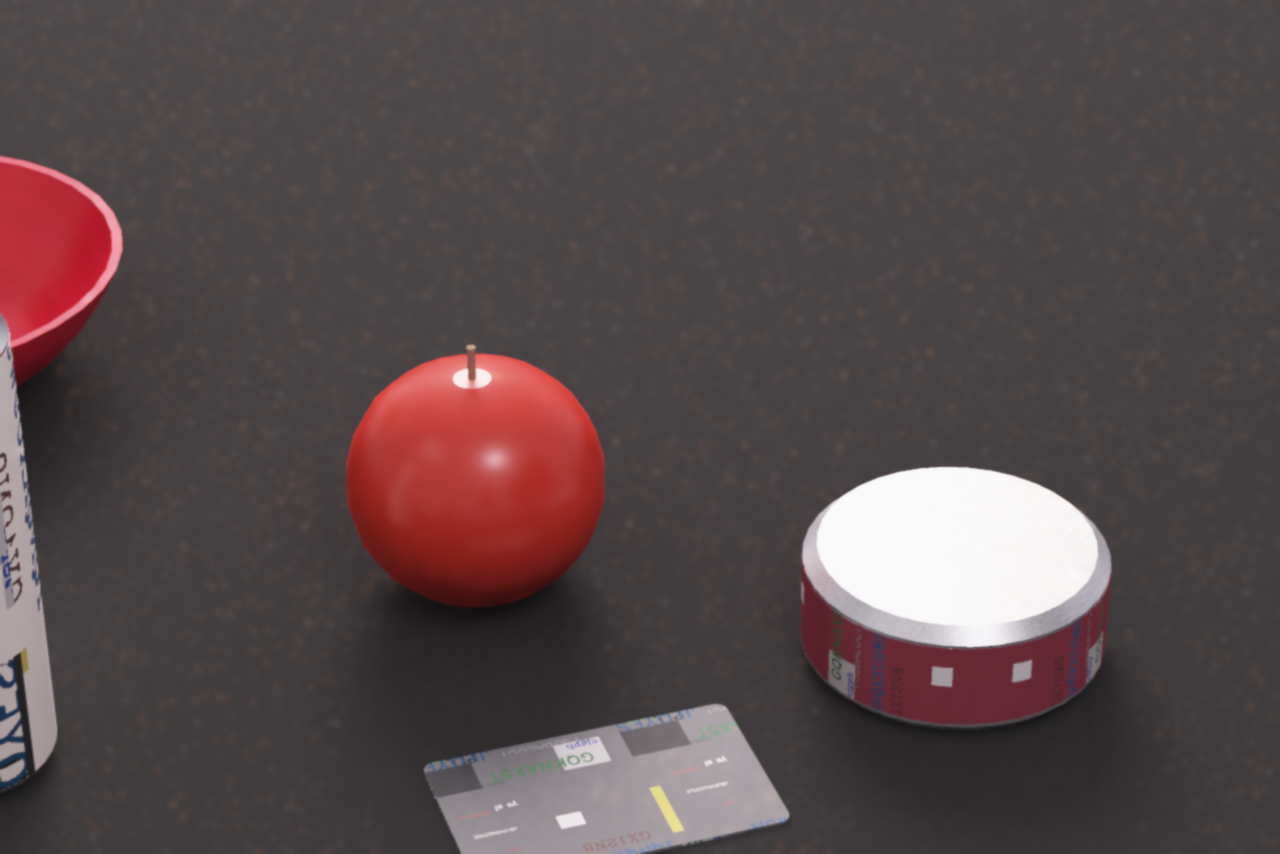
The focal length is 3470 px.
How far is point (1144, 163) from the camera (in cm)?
121.8
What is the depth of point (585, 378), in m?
1.10
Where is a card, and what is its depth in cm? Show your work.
Position in the image: (610, 789)
Edge pixels: (449, 826), (758, 762)
Apparent size = √((758 - 449)² + (826 - 762)²) = 316 px
True size ≈ 8.5 cm
Distance from the camera = focal length × true size / apparent size = 3470 × 8.5 / 316 = 93.3 cm
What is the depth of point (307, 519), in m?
1.03
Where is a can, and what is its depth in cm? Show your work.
Position in the image: (955, 598)
Edge pixels: (801, 599), (1108, 599)
Apparent size = 1108 - 801 = 307 px
True size ≈ 8.4 cm
Distance from the camera = focal length × true size / apparent size = 3470 × 8.4 / 307 = 94.9 cm
